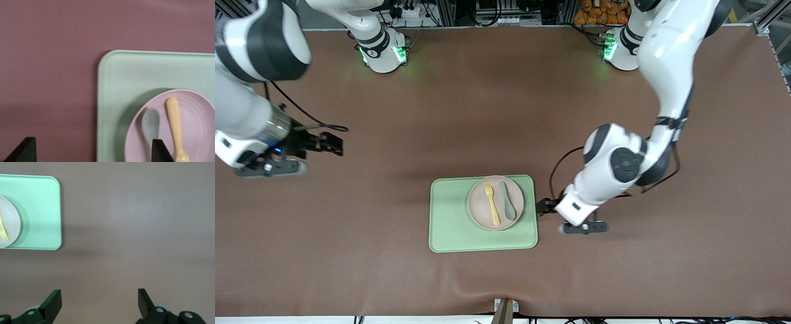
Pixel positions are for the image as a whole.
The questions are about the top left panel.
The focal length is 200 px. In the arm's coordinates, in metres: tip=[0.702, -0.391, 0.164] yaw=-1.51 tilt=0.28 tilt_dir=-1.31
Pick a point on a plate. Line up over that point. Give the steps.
Plate: pixel (201, 123)
Where the gripper would land: (74, 111)
Offset right in the image ≈ 0.240 m
Offset up in the image ≈ -0.041 m
Image right, in the arm's axes = (cos(yaw), sin(yaw)) = (cos(-1.51), sin(-1.51)) = (0.061, -0.998)
Image up, in the arm's axes = (-sin(yaw), cos(yaw)) = (0.998, 0.061)
Move = offset right × image right + offset up × image up = 0.240 × (0.061, -0.998) + (-0.041) × (0.998, 0.061) = (-0.026, -0.242) m
Target = tip + move = (0.702, -0.391) + (-0.026, -0.242) = (0.676, -0.633) m
Distance to move = √((-0.026)² + (-0.242)²) = 0.243 m
Lined up before moving (within 0.02 m)? 0.243 ≥ 0.02, so no
